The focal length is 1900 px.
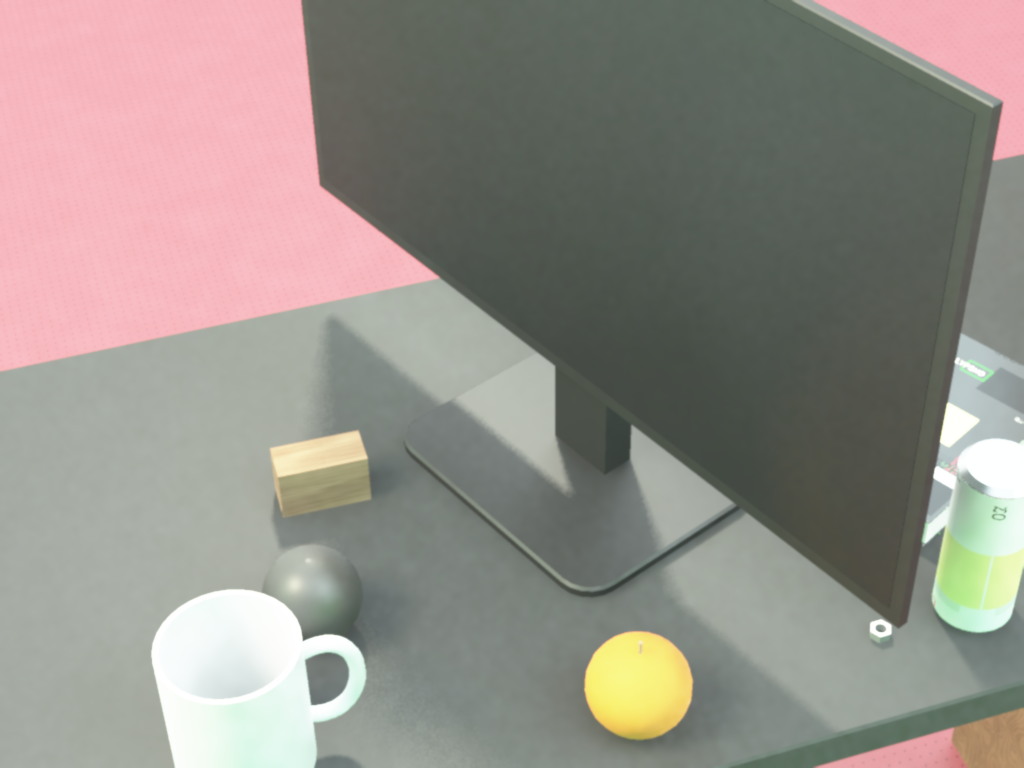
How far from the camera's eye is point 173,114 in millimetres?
3326

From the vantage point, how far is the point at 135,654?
4.141 ft

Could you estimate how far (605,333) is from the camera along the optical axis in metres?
1.264

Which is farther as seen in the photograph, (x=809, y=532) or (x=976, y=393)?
(x=976, y=393)

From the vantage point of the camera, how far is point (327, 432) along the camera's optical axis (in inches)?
55.96

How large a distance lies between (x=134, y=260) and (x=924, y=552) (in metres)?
1.937

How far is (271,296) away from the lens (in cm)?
294.1

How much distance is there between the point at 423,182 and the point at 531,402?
0.615ft

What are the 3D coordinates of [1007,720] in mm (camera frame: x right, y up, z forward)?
(554, -376, 2122)

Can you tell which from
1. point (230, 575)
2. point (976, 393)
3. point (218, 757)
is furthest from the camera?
point (976, 393)

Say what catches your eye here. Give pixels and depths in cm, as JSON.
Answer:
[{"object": "ball", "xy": [316, 589], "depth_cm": 122.2}, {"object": "block", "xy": [321, 473], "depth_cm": 133.8}]

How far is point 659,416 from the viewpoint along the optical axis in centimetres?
125.6

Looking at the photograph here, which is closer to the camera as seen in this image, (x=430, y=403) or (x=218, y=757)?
(x=218, y=757)

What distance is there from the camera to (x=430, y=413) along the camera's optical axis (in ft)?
4.661

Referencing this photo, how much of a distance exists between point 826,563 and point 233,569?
41.3 centimetres

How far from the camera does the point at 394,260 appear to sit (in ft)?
9.857

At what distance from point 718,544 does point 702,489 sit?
47mm

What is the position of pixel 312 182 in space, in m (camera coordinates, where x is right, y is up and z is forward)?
(-0.333, 0.336, 3.167)
